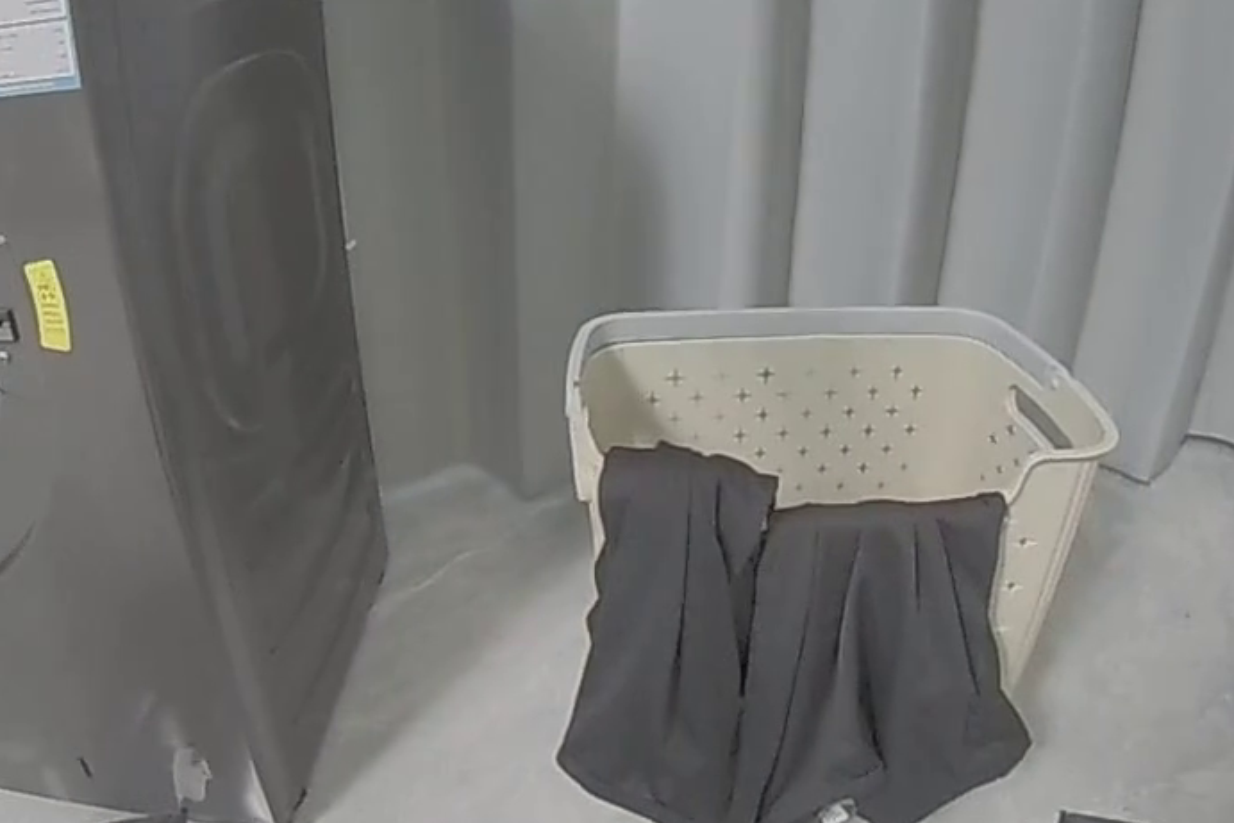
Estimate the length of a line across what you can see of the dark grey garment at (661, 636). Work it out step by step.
Physical span ≈ 9.5 cm
Opposite edges: (590, 626), (744, 649)
Span in pixels = √((744 − 590)² + (649 − 626)²) = 156 px
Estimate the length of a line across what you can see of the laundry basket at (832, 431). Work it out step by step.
Physical span ≈ 41.3 cm
Opposite edges: (581, 331), (1075, 528)
Span in pixels = √((1075 − 581)² + (528 − 331)²) = 532 px
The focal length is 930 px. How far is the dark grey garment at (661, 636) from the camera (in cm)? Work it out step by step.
Distance = focal length × physical span / span in pixels = 930 × 9.5 / 156 = 56.6 cm
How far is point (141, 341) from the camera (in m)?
0.49
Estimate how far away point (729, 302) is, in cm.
102.5
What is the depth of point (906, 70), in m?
0.91
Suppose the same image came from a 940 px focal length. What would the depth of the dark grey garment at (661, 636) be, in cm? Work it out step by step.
Distance = focal length × physical span / span in pixels = 940 × 9.5 / 156 = 57.2 cm
